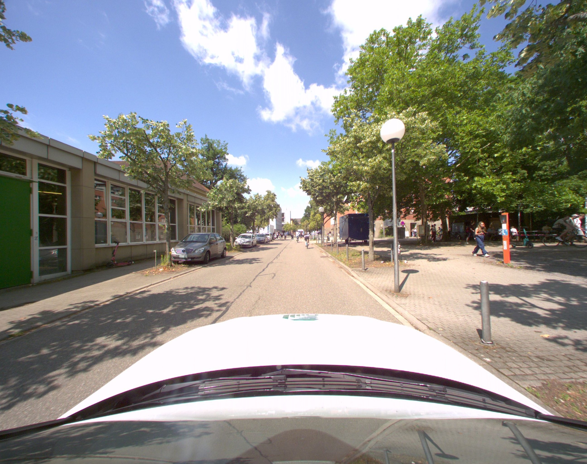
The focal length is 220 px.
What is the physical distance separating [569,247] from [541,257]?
6.24 metres

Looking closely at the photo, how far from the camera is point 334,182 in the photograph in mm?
16386

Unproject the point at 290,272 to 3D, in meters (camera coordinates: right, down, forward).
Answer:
(-0.28, 1.57, 8.46)

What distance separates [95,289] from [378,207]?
18880mm

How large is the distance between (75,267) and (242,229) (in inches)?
1076

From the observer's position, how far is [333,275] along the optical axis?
7548mm

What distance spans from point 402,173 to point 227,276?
804 centimetres

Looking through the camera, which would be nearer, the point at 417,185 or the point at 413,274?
the point at 413,274

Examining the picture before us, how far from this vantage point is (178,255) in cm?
1058

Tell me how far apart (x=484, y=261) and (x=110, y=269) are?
15325mm

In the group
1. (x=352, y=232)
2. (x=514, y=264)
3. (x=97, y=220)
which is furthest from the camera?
(x=352, y=232)

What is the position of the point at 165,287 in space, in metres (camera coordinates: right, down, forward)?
(-3.80, 1.62, 6.31)

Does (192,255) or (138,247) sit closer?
(192,255)

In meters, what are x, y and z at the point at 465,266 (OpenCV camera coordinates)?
(5.75, 1.21, 7.50)

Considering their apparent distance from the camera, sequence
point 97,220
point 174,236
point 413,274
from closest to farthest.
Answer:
point 413,274 → point 97,220 → point 174,236

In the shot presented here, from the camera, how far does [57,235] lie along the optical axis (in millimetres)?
8442

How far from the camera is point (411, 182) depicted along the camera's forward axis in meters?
18.0

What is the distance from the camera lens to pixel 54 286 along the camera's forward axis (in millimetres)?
6927

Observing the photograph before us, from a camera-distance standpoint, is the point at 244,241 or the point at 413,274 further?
the point at 244,241

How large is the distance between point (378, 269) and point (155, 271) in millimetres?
8597

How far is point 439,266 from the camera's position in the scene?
7.85m

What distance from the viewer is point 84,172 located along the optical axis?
8.85 meters

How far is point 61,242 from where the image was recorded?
8499 mm
